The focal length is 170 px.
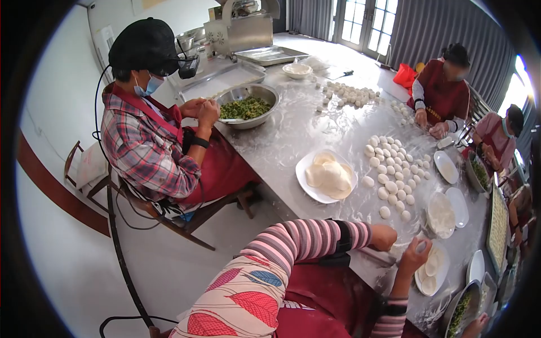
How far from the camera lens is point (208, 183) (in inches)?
24.23

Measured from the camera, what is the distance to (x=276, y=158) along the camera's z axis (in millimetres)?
581

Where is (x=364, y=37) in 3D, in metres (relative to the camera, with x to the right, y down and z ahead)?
(2.213, -3.456, 3.093)

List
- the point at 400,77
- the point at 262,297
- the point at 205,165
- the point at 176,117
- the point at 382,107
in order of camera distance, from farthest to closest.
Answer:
the point at 400,77 → the point at 382,107 → the point at 205,165 → the point at 176,117 → the point at 262,297

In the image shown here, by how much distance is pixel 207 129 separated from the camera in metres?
0.540

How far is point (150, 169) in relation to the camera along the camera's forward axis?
0.354 m

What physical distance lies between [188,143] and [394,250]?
28.88 inches

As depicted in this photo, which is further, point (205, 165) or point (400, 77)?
point (400, 77)

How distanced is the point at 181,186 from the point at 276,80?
2.537ft

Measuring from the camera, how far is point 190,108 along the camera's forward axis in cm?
56.6

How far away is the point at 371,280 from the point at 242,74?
1191 mm

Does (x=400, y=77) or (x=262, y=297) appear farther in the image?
(x=400, y=77)

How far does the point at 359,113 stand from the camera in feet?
2.457

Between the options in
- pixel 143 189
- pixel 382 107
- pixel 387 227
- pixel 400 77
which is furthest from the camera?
pixel 400 77

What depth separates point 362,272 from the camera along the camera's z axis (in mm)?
377

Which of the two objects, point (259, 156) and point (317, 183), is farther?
point (259, 156)

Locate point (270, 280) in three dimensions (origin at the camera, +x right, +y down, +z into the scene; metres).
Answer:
(-0.011, 0.138, 0.185)

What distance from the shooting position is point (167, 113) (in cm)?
50.7

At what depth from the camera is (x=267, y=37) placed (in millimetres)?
1120

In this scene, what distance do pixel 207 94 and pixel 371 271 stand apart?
1060mm

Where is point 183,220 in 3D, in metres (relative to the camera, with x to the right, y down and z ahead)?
(-0.377, 0.195, 0.587)

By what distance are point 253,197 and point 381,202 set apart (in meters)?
0.764

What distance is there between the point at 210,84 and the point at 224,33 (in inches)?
18.11
